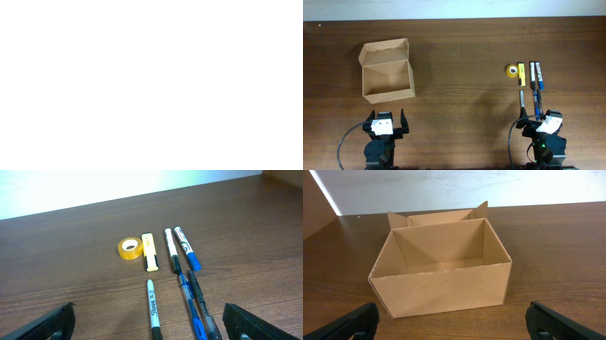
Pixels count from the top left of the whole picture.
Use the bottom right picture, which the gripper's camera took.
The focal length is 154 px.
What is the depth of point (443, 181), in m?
0.545
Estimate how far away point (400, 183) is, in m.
0.563
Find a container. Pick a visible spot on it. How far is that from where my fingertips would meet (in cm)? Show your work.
Where the fingertips would meet: pixel (453, 309), depth ~ 9.5 cm
Container: pixel (440, 290), depth ~ 23.0 cm
Forward = object depth - fingertip depth = 23.0 - 9.5 = 13.5 cm
Right of the fingertips ~ -2.1 cm
Down from the fingertips ~ 1.8 cm
Distance = sqrt(forward**2 + right**2 + down**2) = sqrt(13.5**2 + (-2.1)**2 + 1.8**2) = 13.8 cm
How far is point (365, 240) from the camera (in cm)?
47.8
